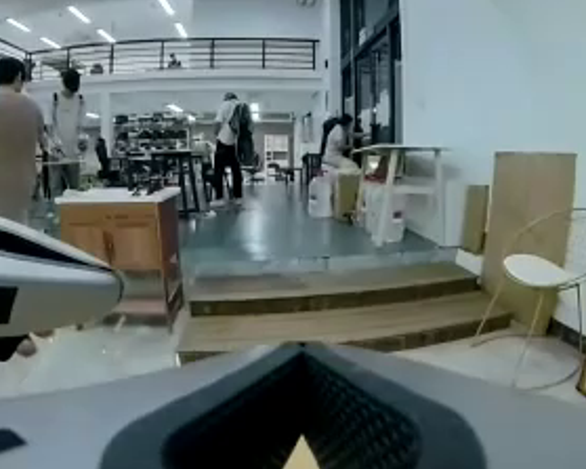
(1) Identify the one closer to the camera: the point at (419, 66) or the point at (332, 22). Use a full sentence.
Solution: Of the point at (419, 66) and the point at (332, 22), the shallower in depth is the point at (419, 66).
(2) Could you check which is nearer to the camera, the point at (124, 348) or the point at (68, 366)? Use a full sentence.
Solution: Weighing the point at (124, 348) against the point at (68, 366) for camera distance, the nearer is the point at (68, 366).
(3) What is the depth value of the point at (442, 137) in m? Use a full sentence.
Solution: The point at (442, 137) lies at roughly 2.46 metres from the camera.
(4) The point at (7, 171) — depth in m? Use a full sentence.
Solution: The point at (7, 171) has a depth from the camera of 1.42 metres.
(5) Estimate the distance from the camera to the point at (419, 87). In m, please. Use a full sentence.
Solution: The point at (419, 87) is at a depth of 2.72 metres.
(6) I need the actual distance from the point at (68, 366) to the point at (7, 171), not the on-screen one. In m, please. Use a full sentence.
Solution: Taking depth into account, the point at (68, 366) and the point at (7, 171) are 1.11 metres apart.
(7) The point at (419, 66) and the point at (419, 87): distance in m? Use a full sentence.
Solution: A straight line from the point at (419, 66) to the point at (419, 87) would be 0.21 metres long.
